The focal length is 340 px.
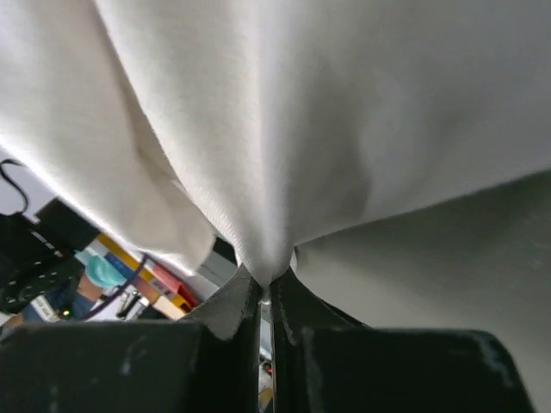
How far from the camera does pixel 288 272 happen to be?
0.369ft

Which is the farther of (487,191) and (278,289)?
(278,289)

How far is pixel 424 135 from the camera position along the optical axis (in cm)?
7.5

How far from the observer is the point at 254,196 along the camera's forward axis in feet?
0.378

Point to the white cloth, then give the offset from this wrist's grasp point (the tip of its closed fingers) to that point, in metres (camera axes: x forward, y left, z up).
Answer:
[284, 129], offset (-0.060, -0.006, 0.041)

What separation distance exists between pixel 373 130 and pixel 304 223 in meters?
0.047

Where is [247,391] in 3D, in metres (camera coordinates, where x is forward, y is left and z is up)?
(0.061, 0.005, -0.033)

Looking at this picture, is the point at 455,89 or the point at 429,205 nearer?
the point at 455,89

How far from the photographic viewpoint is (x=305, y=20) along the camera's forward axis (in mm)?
66

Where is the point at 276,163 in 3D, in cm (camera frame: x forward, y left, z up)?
(10.0, 0.0, 1.3)

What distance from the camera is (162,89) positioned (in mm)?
96

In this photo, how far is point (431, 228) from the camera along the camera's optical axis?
90mm

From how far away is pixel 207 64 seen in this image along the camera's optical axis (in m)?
0.087

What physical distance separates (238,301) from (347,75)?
6.1 cm

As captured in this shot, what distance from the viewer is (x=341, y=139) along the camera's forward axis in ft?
0.284

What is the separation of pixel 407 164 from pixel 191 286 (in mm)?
538

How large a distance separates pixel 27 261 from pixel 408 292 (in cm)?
35.1

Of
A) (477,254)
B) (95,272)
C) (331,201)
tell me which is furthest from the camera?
(95,272)
